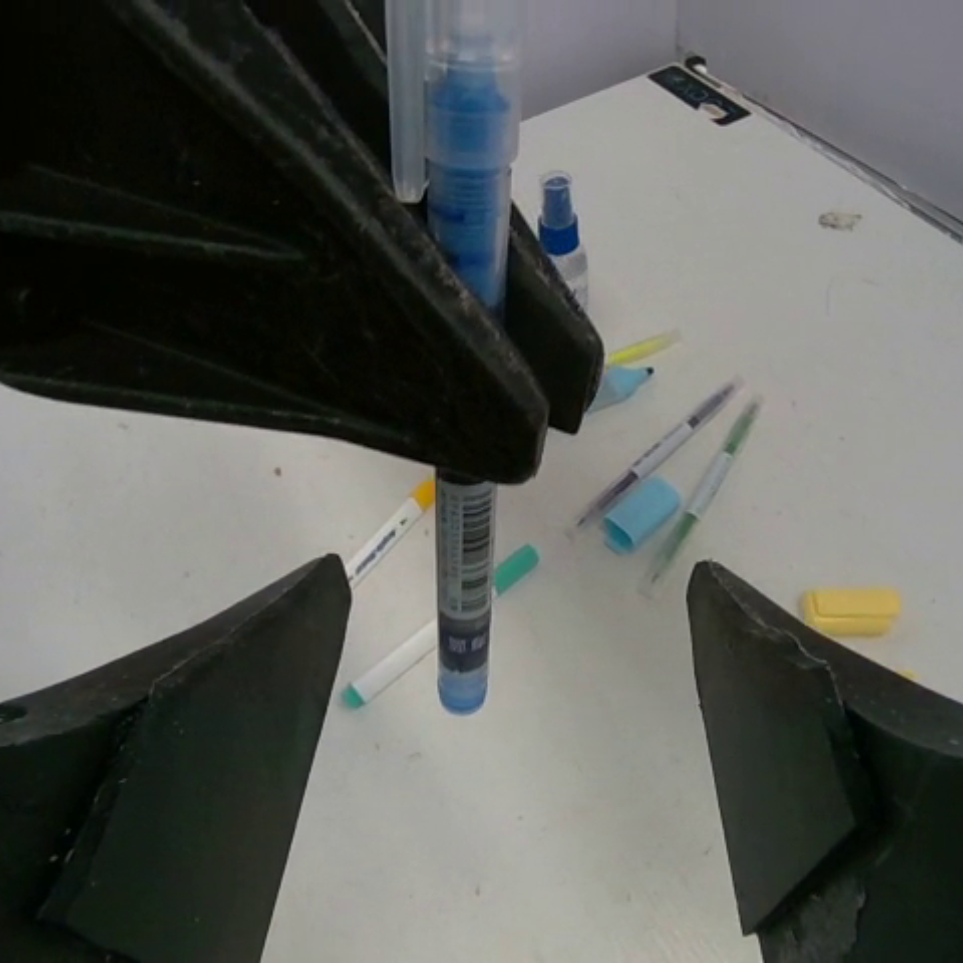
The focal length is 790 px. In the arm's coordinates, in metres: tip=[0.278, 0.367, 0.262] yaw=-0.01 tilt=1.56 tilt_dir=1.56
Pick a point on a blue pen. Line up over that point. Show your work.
Blue pen: at (474, 35)
Where the gripper would land: (515, 580)
Gap right in the picture ≈ 0.004 m
Gap up in the picture ≈ 0.005 m
Picture right, in the arm's axes = (cos(yaw), sin(yaw)) = (cos(-0.01), sin(-0.01)) = (1.000, -0.010)
Picture up, in the arm's axes = (-sin(yaw), cos(yaw)) = (0.010, 1.000)
Move = gap right * picture right + gap up * picture up = 0.004 * (1.000, -0.010) + 0.005 * (0.010, 1.000) = (0.004, 0.005) m
New position = tip + move = (0.278, 0.367) + (0.004, 0.005) = (0.282, 0.372) m
Length of the move = sqrt(0.004^2 + 0.005^2) = 0.006 m
Lined up to begin with (within 0.02 m)? 0.006 < 0.02, so yes
